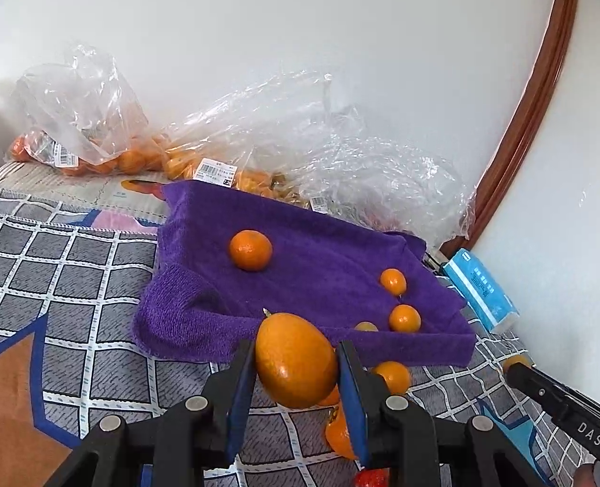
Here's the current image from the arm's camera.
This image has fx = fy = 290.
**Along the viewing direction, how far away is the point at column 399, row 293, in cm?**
~33.7 cm

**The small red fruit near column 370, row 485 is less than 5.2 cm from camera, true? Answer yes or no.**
no

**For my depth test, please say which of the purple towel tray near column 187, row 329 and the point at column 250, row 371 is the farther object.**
the purple towel tray near column 187, row 329

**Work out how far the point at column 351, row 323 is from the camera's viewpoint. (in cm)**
~26.5 cm

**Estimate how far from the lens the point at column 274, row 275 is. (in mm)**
~277 mm

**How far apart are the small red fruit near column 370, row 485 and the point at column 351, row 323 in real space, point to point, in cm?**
~15.9 cm

